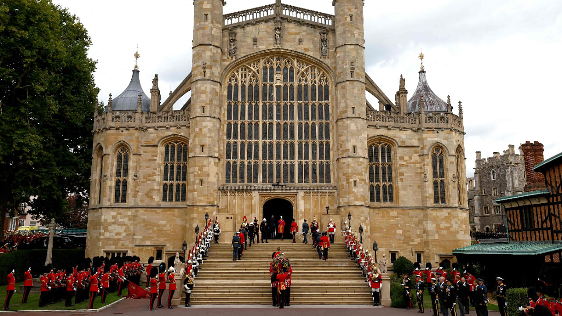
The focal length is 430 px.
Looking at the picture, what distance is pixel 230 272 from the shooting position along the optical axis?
2242cm

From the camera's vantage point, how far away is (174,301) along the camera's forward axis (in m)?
19.3

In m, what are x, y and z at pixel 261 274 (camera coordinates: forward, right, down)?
(22.25, -1.03, 6.00)

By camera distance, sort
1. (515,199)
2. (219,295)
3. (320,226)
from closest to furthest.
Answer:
(219,295)
(515,199)
(320,226)

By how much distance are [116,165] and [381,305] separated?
22.1m

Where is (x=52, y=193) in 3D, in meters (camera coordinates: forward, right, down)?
(28.42, -15.05, 2.36)

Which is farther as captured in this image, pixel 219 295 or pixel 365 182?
pixel 365 182

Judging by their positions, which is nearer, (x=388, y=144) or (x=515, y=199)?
(x=515, y=199)

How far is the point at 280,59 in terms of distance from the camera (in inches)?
1324

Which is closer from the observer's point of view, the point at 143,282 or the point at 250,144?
the point at 143,282

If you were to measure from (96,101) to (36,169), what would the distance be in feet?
26.3

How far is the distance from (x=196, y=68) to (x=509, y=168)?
48.8 m

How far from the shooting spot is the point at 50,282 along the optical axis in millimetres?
18094

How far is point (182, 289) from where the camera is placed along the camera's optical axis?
66.5 ft

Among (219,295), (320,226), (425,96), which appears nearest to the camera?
(219,295)

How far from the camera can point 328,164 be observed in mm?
32125

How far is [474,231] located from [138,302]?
58481 mm

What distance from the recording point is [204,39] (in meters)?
32.1

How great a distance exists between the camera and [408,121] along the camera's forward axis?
109 feet

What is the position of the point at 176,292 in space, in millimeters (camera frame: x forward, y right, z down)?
(19484, -4717, 6067)

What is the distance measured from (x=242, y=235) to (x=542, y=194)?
1580 centimetres

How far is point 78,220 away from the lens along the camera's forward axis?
58.1 m

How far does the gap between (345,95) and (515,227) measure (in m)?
14.1
